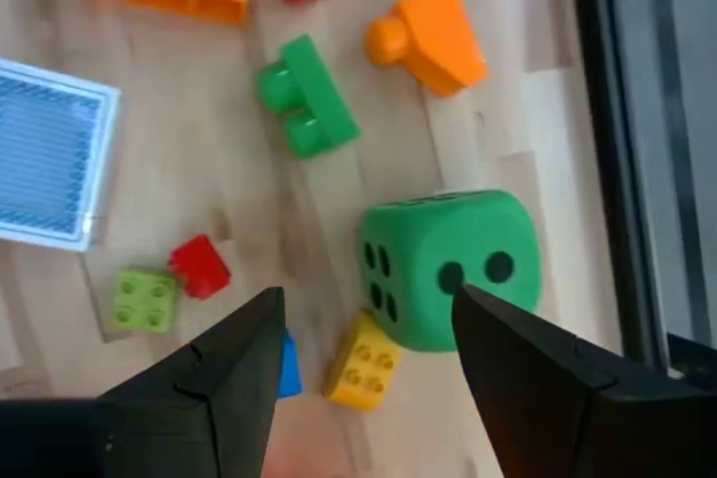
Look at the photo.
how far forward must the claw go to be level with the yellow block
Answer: 13.0 centimetres
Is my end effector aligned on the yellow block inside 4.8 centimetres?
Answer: No
